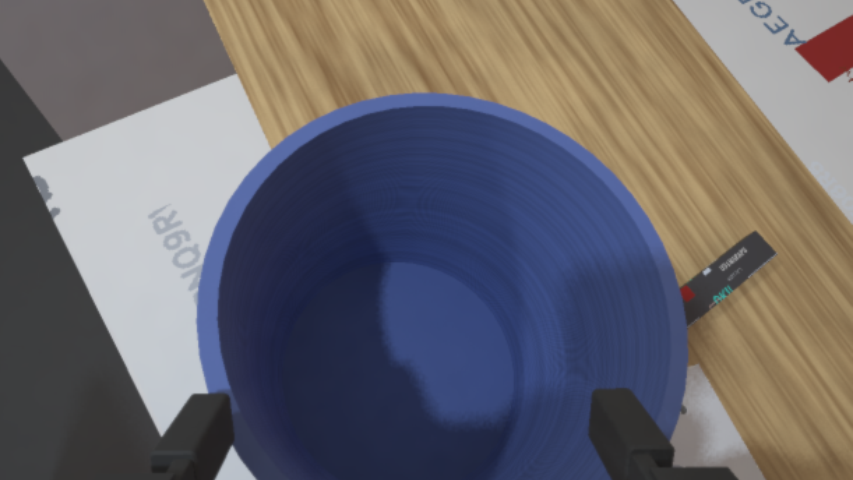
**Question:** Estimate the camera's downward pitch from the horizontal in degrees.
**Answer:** 64°

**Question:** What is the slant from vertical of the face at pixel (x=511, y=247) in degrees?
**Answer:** 5°

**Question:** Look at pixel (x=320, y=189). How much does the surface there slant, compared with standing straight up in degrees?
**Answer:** 4°

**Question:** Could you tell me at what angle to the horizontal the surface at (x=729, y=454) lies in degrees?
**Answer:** 0°

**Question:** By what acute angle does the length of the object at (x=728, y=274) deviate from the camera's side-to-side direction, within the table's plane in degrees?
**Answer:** 36°

